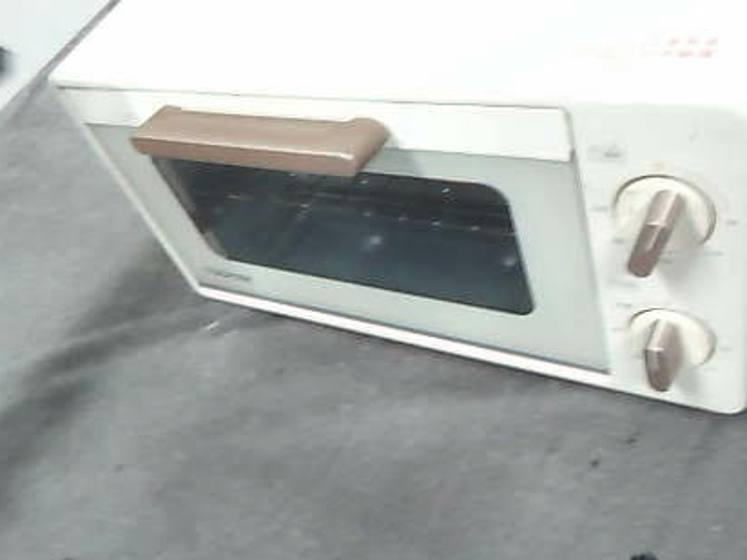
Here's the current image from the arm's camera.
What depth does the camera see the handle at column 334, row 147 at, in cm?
About 34cm.
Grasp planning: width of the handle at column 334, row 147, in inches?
Around 1in across.
